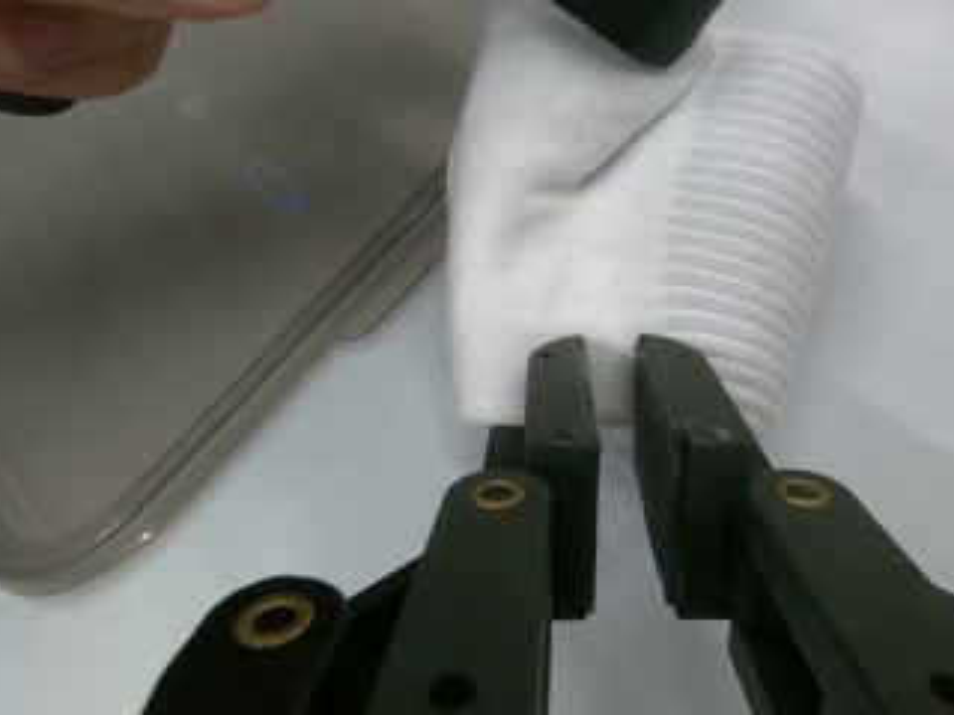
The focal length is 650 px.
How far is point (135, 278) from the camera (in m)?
0.189
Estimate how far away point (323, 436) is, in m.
0.150
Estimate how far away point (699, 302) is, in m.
0.099
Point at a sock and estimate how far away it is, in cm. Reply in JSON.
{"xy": [675, 192], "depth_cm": 10.2}
